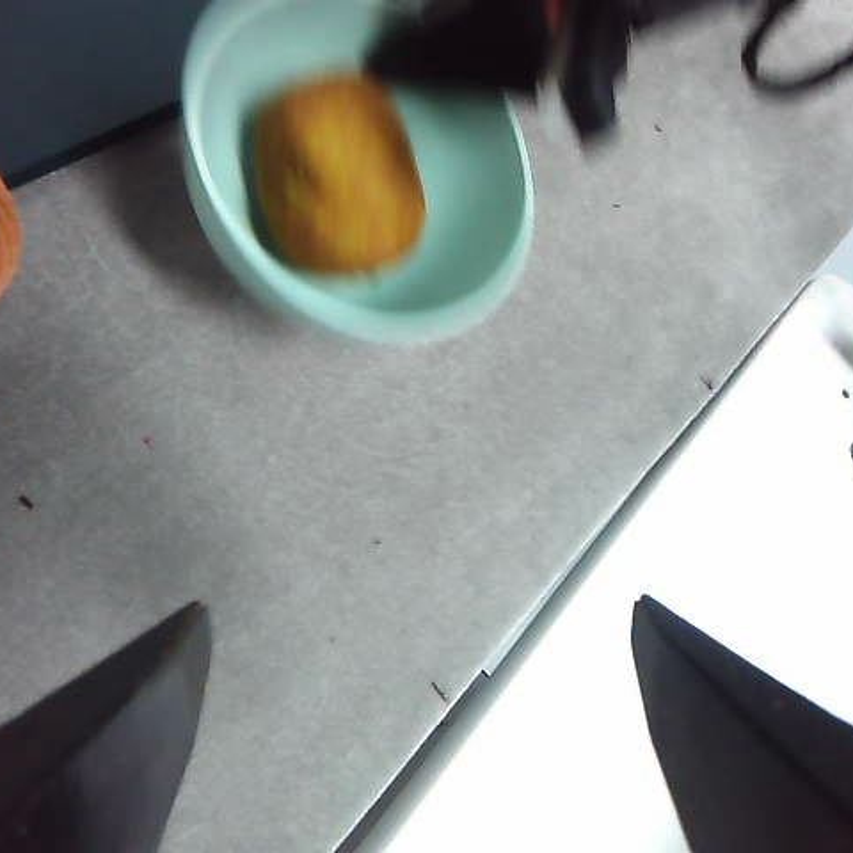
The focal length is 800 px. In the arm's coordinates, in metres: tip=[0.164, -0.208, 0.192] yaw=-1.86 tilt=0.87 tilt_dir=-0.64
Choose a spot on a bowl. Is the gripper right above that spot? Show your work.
Bowl: at (482, 176)
Where the gripper would land: (230, 727)
Gap right in the picture ≈ 0.070 m
Gap up in the picture ≈ 0.209 m
Picture right, in the arm's axes = (cos(yaw), sin(yaw)) = (cos(-1.86), sin(-1.86)) = (-0.285, -0.958)
Picture up, in the arm's axes = (-sin(yaw), cos(yaw)) = (0.958, -0.285)
Move = gap right × picture right + gap up × picture up = 0.070 × (-0.285, -0.958) + 0.209 × (0.958, -0.285) = (0.180, -0.127) m
Target = tip + move = (0.164, -0.208) + (0.180, -0.127) = (0.344, -0.335) m
Length of the move = √(0.180² + (-0.127)²) = 0.220 m
Lined up (within 0.02 m)? 0.220 ≥ 0.02, so no
